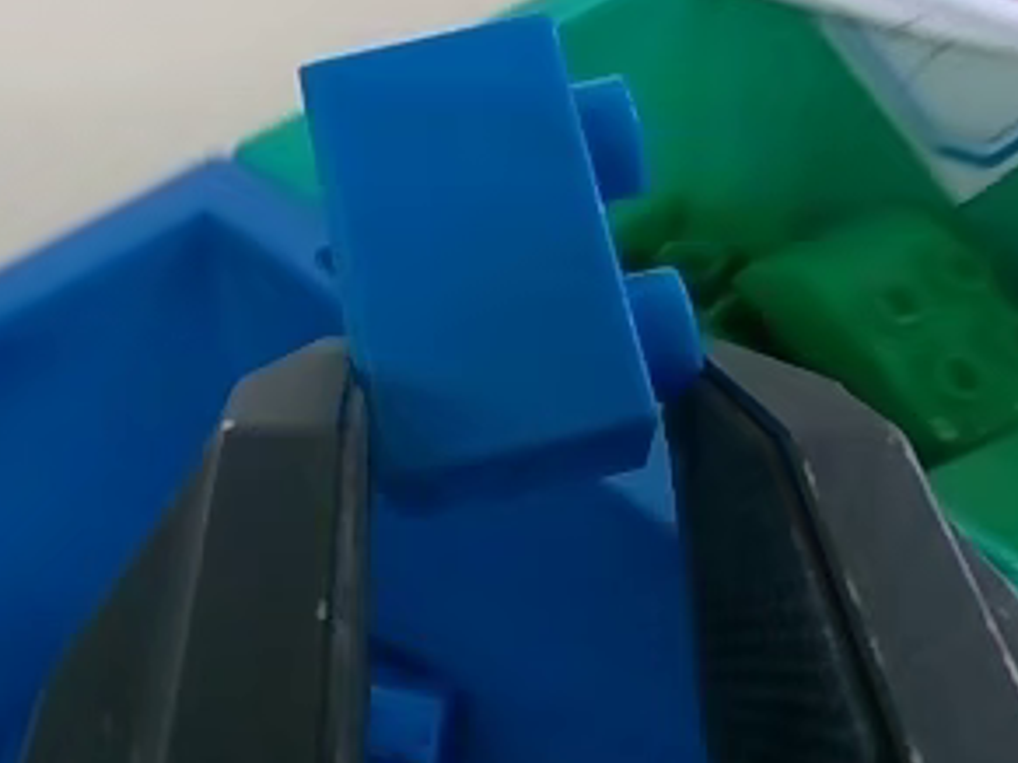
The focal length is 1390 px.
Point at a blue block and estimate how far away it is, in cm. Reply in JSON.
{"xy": [509, 348], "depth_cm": 9.4}
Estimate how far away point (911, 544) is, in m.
0.068
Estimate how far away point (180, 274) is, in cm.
18.9
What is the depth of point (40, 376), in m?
0.180
